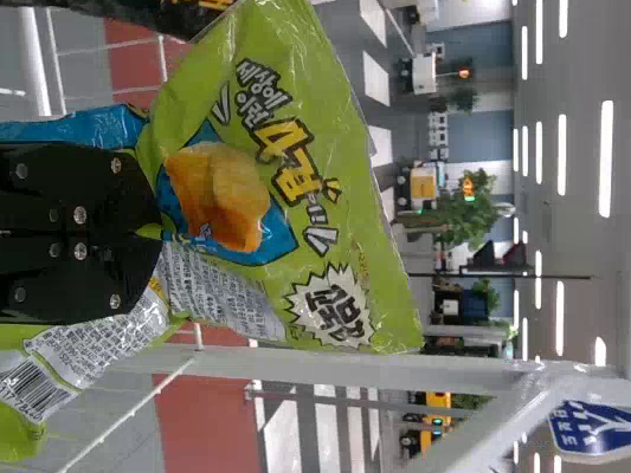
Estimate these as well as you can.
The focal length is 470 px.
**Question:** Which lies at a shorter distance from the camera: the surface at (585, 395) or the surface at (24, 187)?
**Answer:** surface at (24, 187)

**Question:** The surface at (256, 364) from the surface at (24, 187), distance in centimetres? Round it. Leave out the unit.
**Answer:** 19

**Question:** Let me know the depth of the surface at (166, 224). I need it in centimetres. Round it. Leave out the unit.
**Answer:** 18

